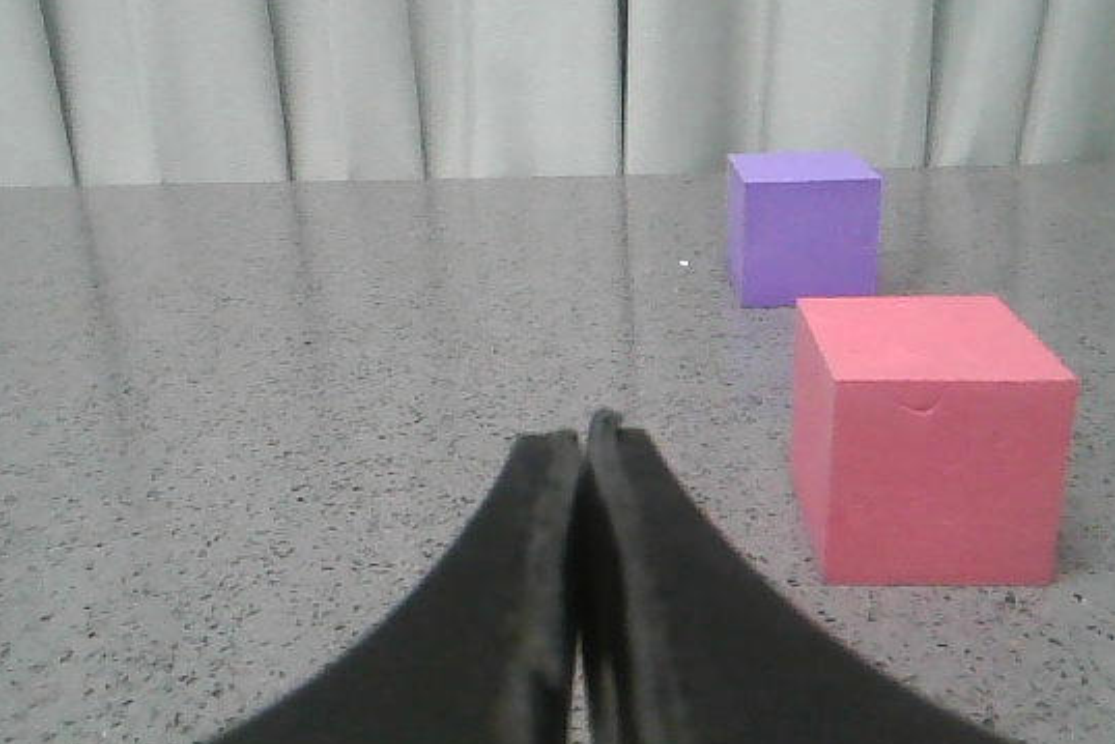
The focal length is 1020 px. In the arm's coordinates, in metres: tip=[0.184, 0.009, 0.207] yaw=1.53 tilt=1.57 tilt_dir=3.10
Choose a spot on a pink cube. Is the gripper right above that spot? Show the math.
Pink cube: at (935, 407)
Spot straight below the gripper: below the picture
Error right in the picture ≈ 0.092 m
Error up in the picture ≈ 0.131 m
Picture right, in the arm's axes = (cos(yaw), sin(yaw)) = (cos(1.53), sin(1.53)) = (0.041, 0.999)
Picture up, in the arm's axes = (-sin(yaw), cos(yaw)) = (-0.999, 0.041)
Move = error right · picture right + error up · picture up = 0.092 · (0.041, 0.999) + 0.131 · (-0.999, 0.041) = (-0.127, 0.097) m
New position = tip + move = (0.184, 0.009) + (-0.127, 0.097) = (0.057, 0.106) m
Length of the move = √((-0.127)² + 0.097²) = 0.160 m
Lined up (within 0.02 m)? 0.160 ≥ 0.02, so no
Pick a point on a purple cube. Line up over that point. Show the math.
Purple cube: at (807, 210)
Spot straight below the gripper: below the picture
Error right in the picture ≈ 0.106 m
Error up in the picture ≈ 0.334 m
Picture right, in the arm's axes = (cos(yaw), sin(yaw)) = (cos(1.53), sin(1.53)) = (0.041, 0.999)
Picture up, in the arm's axes = (-sin(yaw), cos(yaw)) = (-0.999, 0.041)
Move = error right · picture right + error up · picture up = 0.106 · (0.041, 0.999) + 0.334 · (-0.999, 0.041) = (-0.329, 0.120) m
New position = tip + move = (0.184, 0.009) + (-0.329, 0.120) = (-0.145, 0.129) m
Length of the move = √((-0.329)² + 0.120²) = 0.350 m
Already lined up (within 0.02 m)? 0.350 ≥ 0.02, so no
